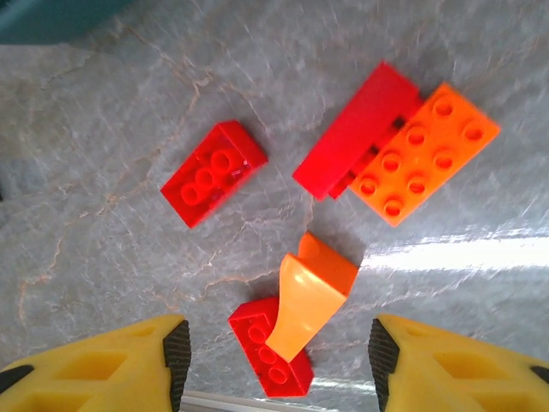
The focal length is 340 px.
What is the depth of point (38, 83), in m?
0.258
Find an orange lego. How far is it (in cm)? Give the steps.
Position in the image: (443, 136)
Opposite edges: (375, 209), (472, 106)
Span in pixels = sqrt((472 - 375)^2 + (209 - 106)^2) = 141 px
Physical span: about 6.2 cm
Distance from the camera = focal length * physical span / span in pixels = 340 * 6.2 / 141 = 15.0 cm
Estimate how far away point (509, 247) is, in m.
0.160
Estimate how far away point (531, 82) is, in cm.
13.7
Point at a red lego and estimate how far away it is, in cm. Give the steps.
Position in the image: (227, 156)
Opposite edges: (193, 152), (230, 193)
Span in pixels = sqrt((230 - 193)^2 + (193 - 152)^2) = 55 px
Physical span: about 3.2 cm
Distance from the camera = focal length * physical span / span in pixels = 340 * 3.2 / 55 = 19.8 cm
